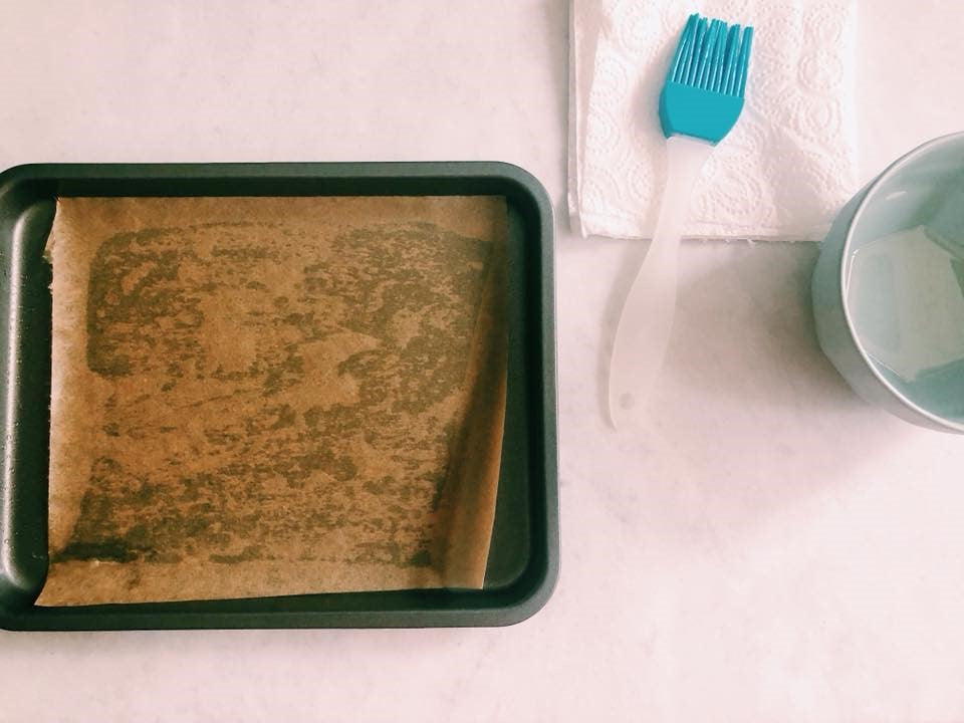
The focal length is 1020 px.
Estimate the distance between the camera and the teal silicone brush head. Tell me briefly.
The teal silicone brush head sits about 43.7 cm away.
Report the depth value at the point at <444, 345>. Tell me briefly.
The camera is 43.9 cm from the point at <444, 345>.
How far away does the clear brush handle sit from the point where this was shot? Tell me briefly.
I'd estimate 44.3 cm.
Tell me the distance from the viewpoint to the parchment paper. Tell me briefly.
That's 43.5 cm.
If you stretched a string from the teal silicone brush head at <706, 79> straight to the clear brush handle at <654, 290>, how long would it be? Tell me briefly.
Somewhere around 9.2 cm.
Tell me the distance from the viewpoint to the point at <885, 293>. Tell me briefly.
Roughly 43.5 cm from the viewpoint.
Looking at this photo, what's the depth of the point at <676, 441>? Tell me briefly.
The point at <676, 441> sits about 44.4 cm away.
